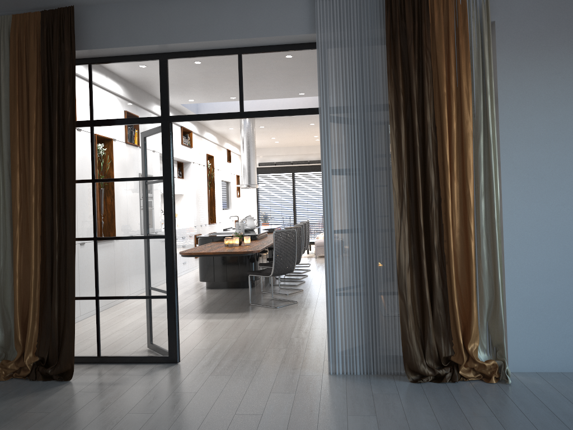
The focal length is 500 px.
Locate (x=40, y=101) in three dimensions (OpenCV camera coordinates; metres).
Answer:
(-2.07, -0.84, 4.17)

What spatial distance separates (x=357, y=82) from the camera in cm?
389

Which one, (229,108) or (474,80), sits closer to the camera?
(474,80)

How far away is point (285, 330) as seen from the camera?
5.34 meters

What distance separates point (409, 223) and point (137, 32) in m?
2.71

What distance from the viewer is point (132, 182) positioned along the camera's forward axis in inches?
172

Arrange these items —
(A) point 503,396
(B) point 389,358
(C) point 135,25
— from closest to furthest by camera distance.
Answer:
1. (A) point 503,396
2. (B) point 389,358
3. (C) point 135,25

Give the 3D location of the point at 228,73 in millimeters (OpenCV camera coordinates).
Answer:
(-499, -1110, 4271)

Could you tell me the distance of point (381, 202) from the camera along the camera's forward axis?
388 centimetres

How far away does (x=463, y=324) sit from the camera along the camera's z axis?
3.74 meters

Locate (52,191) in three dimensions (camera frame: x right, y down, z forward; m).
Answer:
(-1.94, -0.08, 4.11)

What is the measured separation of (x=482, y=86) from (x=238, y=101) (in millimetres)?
1964

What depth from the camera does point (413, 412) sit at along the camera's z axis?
3134 mm

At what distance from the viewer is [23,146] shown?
4.17m

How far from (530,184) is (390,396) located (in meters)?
1.90

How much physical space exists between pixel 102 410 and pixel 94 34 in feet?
9.69

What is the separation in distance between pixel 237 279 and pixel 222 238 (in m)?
0.71

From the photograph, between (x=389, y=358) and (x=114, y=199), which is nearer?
(x=389, y=358)

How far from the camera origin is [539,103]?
3790 mm

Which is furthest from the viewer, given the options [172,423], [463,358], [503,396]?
[463,358]

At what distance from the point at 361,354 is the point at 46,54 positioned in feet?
11.6

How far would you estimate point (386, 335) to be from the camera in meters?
3.84

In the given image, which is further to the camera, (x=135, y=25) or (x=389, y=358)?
(x=135, y=25)
